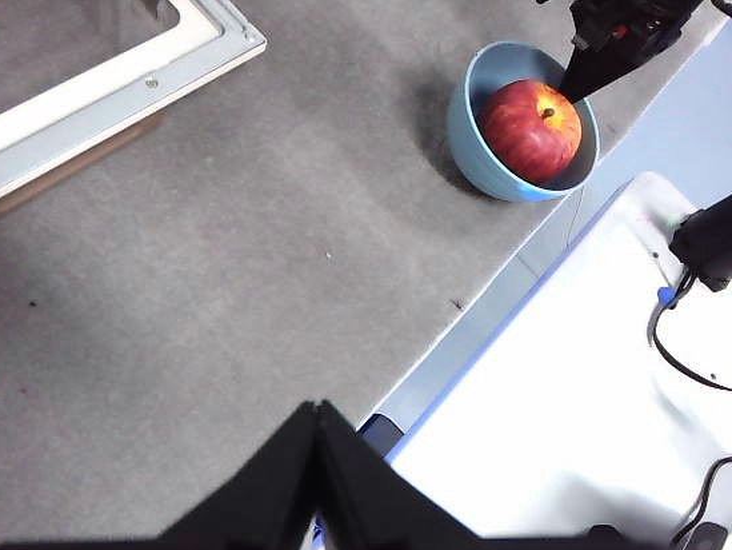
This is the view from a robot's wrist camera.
**Question:** Width across the apple, please. [millimeters]
**Answer:** 73mm

**Question:** What's the range from the camera to the blue bowl, in millimeters?
**Answer:** 466mm

**Question:** The apple located at x=528, y=124 from the blue bowl located at x=506, y=63, distance, in millimeters?
**Answer:** 74mm

**Question:** How far away from the viewer does the apple sit, in millimeters?
**Answer:** 422mm

